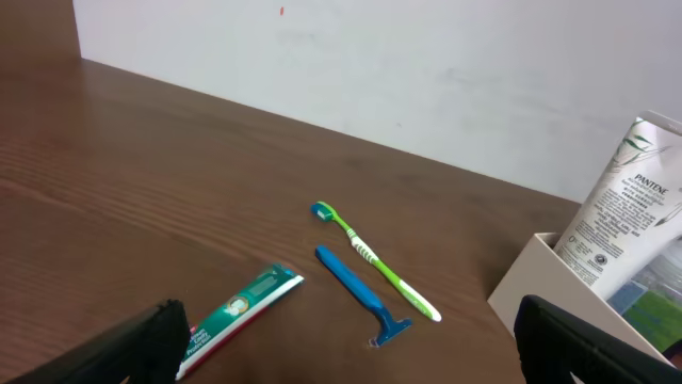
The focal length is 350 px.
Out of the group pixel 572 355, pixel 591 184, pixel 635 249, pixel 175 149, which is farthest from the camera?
pixel 591 184

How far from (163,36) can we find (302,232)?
45.0 cm

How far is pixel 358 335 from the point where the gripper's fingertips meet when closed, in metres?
0.207

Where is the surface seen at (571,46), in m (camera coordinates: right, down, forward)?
(0.328, -0.212, 0.494)

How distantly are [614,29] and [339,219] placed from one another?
0.467 metres

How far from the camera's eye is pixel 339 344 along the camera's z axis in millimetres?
273

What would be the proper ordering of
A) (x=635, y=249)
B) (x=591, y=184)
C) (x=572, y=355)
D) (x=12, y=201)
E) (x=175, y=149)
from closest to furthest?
(x=572, y=355)
(x=635, y=249)
(x=12, y=201)
(x=175, y=149)
(x=591, y=184)

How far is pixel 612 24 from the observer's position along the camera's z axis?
472 mm

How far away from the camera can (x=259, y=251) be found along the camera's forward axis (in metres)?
0.335

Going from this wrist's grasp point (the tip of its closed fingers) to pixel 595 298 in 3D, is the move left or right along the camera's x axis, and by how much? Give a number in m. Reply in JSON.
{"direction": "right", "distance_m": 0.183}

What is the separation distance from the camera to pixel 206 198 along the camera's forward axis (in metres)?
0.382

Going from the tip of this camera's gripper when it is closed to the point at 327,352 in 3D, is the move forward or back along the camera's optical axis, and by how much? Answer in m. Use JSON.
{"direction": "forward", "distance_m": 0.170}

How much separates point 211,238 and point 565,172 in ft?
1.895

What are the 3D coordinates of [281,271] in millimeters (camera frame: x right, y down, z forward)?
(-55, 70, 308)

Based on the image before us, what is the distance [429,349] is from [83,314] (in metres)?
0.265

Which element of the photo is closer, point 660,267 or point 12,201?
point 660,267

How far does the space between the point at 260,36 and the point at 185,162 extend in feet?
0.839

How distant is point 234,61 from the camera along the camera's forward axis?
1.907ft

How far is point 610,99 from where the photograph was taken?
52.2 cm

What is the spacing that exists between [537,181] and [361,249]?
41.4cm

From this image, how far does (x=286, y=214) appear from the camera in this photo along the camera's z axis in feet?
1.288

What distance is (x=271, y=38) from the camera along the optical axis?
55.4cm

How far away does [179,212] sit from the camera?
35.2cm

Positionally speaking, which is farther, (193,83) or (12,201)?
(193,83)

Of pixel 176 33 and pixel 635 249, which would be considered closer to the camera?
pixel 635 249

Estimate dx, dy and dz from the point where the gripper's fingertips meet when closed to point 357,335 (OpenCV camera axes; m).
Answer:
(0.012, 0.083, 0.188)

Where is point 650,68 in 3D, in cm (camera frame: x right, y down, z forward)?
(44.2, -17.9, 49.4)
